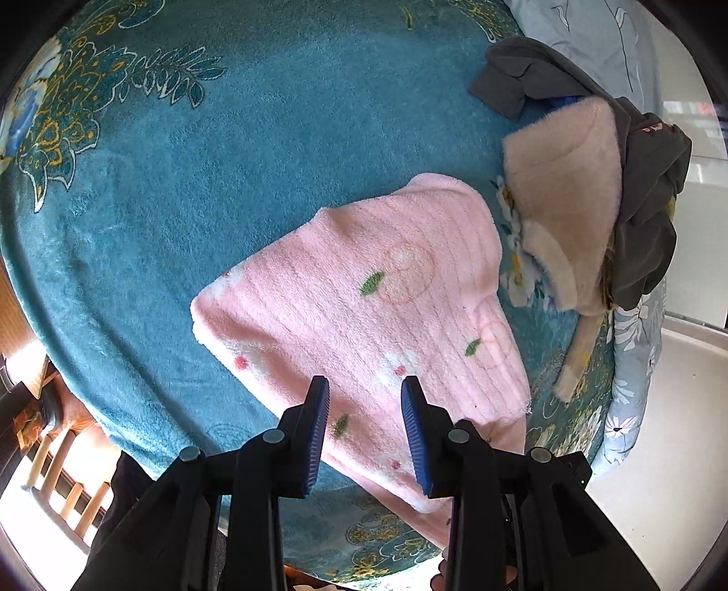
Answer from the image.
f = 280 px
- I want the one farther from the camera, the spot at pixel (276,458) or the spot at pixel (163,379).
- The spot at pixel (163,379)
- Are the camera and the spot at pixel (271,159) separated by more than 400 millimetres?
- No
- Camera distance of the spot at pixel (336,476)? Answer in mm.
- 235 millimetres
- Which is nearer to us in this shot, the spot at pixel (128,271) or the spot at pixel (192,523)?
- The spot at pixel (192,523)
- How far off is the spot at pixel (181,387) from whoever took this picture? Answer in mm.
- 178 millimetres
